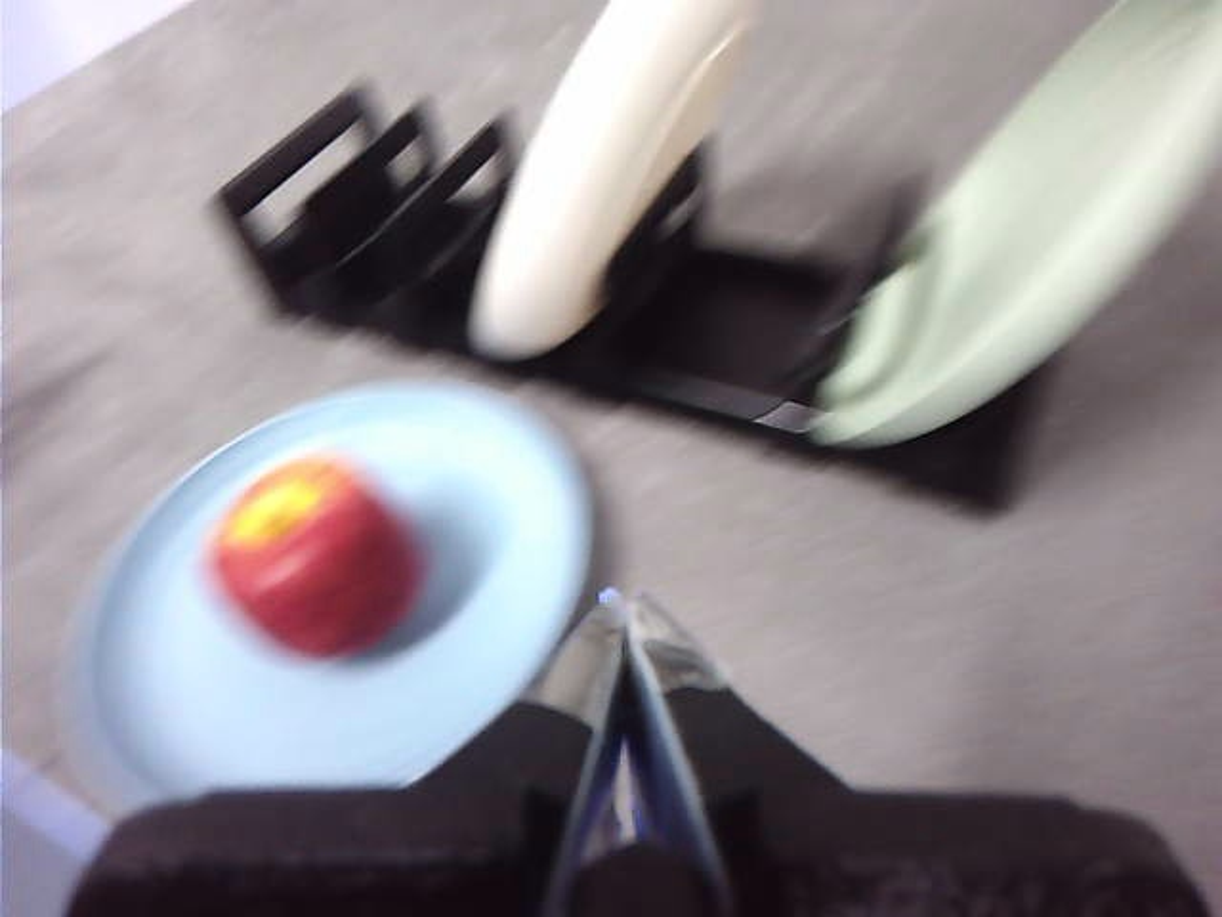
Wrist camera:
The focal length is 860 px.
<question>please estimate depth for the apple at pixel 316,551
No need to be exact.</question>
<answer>I'd say 28 cm.</answer>
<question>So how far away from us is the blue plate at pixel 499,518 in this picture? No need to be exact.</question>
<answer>Roughly 37 cm from the viewpoint.</answer>
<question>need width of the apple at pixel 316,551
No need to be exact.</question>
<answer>Best guess: 7 cm.</answer>
